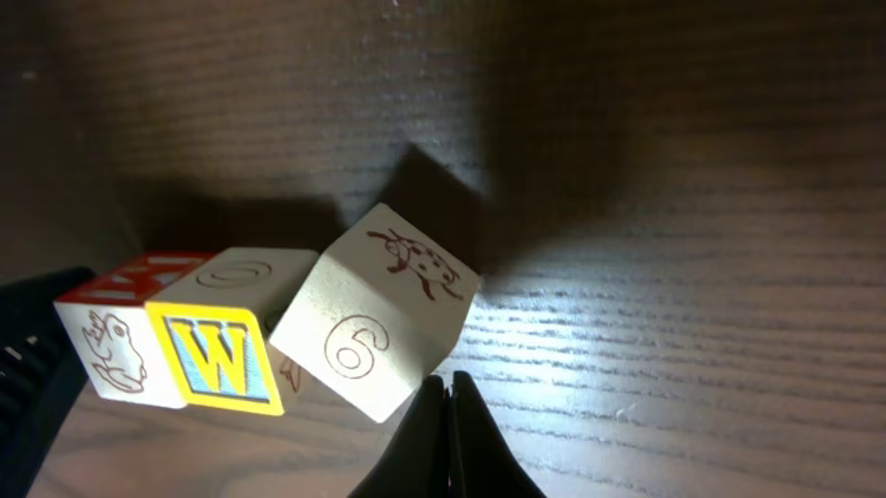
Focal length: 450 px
Q: Estimate the distance from the camera to the white block at pixel (x=367, y=331). In inches, please.
A: Around 3 inches.
Q: is the gripper right of the white block at pixel (x=367, y=331)
Write 1 for yes and 0 for no.
A: 1
